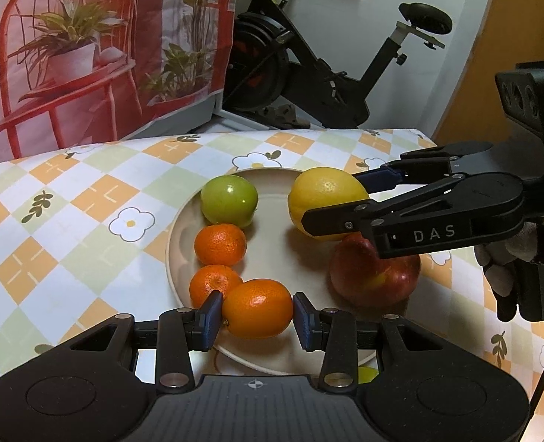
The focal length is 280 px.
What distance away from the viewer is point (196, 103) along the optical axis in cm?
105.2

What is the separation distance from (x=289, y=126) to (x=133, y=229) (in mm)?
1254

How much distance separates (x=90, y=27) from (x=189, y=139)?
52.7cm

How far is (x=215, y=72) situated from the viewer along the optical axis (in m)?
1.046

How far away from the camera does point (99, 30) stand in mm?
490

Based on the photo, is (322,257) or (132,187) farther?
(132,187)

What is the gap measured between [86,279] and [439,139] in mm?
911

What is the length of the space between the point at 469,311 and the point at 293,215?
22.0 centimetres

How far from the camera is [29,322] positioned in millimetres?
143

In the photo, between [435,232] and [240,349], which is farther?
[240,349]

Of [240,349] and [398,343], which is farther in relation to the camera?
[240,349]

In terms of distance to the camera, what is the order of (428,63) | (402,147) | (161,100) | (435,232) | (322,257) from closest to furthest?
(435,232) → (322,257) → (402,147) → (161,100) → (428,63)

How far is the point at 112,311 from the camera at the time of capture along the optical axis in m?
0.173

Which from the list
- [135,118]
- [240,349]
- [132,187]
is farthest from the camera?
[135,118]

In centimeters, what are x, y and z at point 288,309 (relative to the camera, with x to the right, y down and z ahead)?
(0.9, 4.6, 14.2)

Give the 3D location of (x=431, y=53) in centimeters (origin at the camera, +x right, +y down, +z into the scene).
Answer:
(76.7, -79.7, 98.7)

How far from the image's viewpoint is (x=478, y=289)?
9.95 inches

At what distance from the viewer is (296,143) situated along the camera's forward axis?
0.378m

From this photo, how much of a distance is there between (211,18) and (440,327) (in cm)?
113.1

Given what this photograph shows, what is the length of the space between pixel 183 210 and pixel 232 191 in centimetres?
4.3

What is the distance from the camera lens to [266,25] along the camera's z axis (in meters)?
0.987

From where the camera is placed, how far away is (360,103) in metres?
1.064

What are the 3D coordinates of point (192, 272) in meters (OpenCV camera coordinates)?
(-0.058, 0.038, 0.195)
